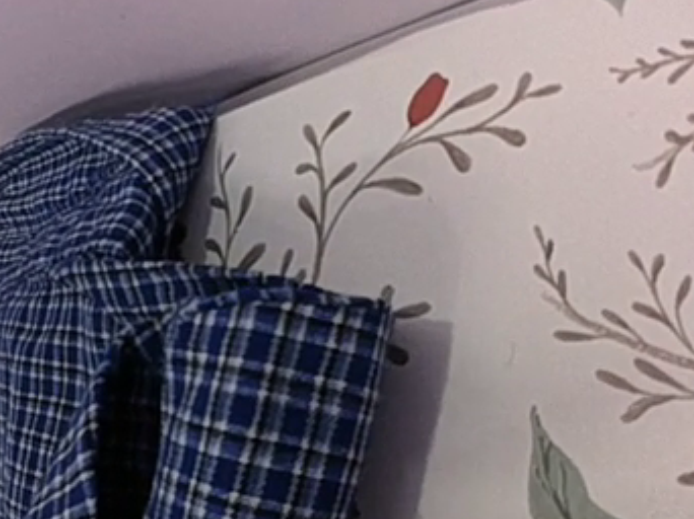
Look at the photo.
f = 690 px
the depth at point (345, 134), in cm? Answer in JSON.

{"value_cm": 13.9}

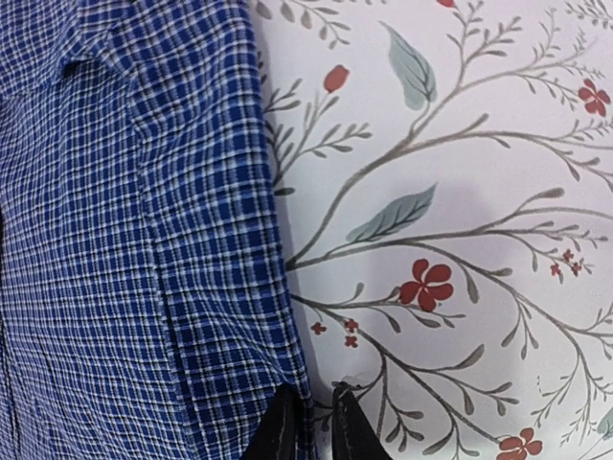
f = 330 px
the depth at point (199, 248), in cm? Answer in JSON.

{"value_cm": 9.7}

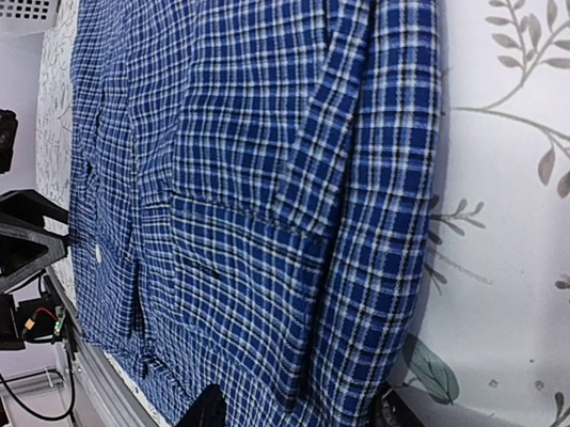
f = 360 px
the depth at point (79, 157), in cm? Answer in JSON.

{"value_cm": 23.9}

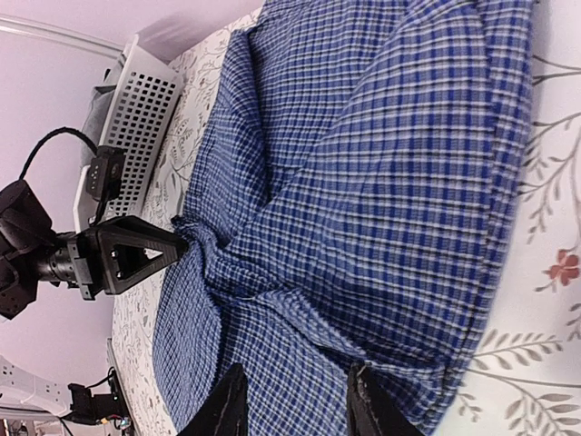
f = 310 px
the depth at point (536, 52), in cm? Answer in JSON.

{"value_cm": 9.4}

